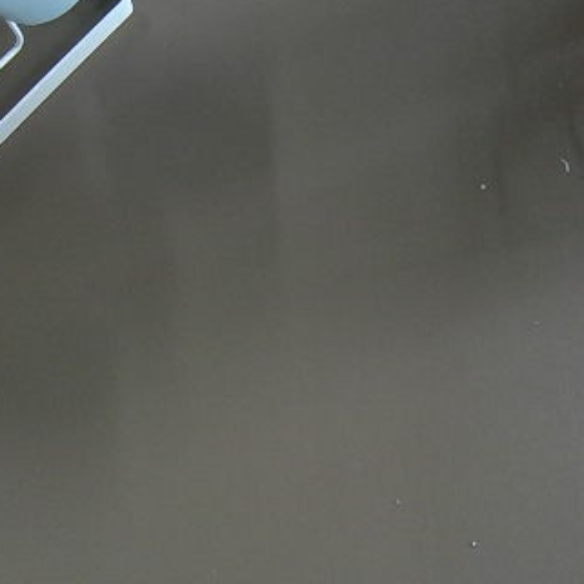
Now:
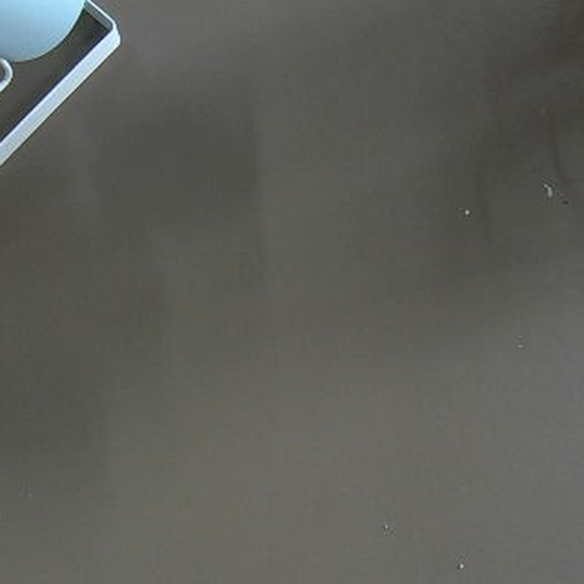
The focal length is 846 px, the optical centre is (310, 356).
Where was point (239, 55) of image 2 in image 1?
[253, 25]
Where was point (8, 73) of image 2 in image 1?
[19, 39]
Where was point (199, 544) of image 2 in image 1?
[209, 518]
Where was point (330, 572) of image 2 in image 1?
[341, 547]
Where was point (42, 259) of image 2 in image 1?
[52, 229]
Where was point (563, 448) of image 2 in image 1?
[577, 426]
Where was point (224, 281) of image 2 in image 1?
[236, 253]
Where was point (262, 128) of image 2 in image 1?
[276, 99]
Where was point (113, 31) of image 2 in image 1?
out of view
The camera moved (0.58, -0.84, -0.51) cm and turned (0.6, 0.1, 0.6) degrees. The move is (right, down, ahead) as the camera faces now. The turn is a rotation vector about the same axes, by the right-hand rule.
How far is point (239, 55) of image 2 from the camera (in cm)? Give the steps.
In image 1: (253, 25)
Lens distortion: small
Corrected for the turn = (253, 25) rotated by (-0.6, -0.1, -0.6) degrees = (248, 36)
Shift in y = 36 - 55 = -19 px
Pixels from centre = 36 - 356 = -320 px
Depth = (focal length * move down - pixels from centre * move ahead) / shift = (846 * (-0.84) - (-320) * (-0.51)) / (-19) = (-710.64 - 163.2) / (-19) = -873.84 / (-19) = 46.0 cm
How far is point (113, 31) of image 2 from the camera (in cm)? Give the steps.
In image 1: out of view, so can't triangulate
Depth ~ 45.1 cm
